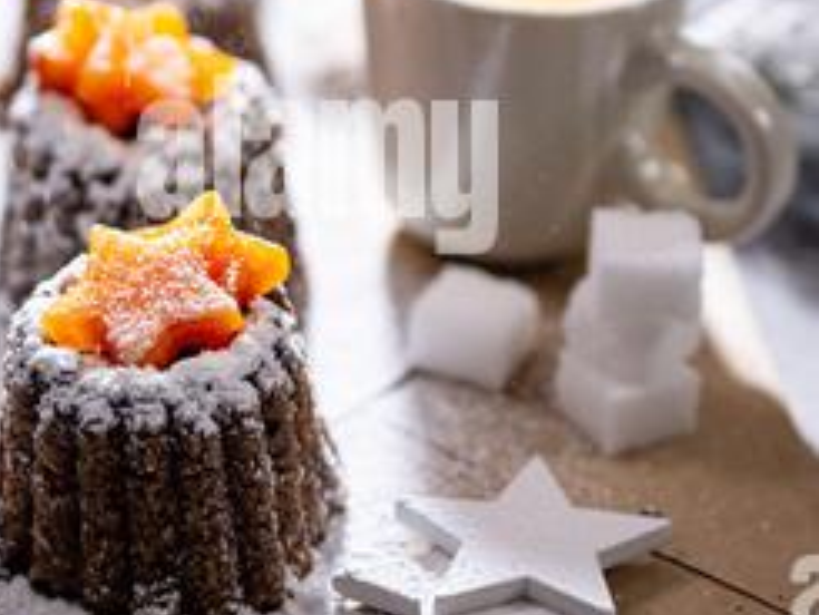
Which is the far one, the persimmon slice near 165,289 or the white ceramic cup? The white ceramic cup
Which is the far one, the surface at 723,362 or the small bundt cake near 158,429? The surface at 723,362
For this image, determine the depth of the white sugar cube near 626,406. About 0.707 m
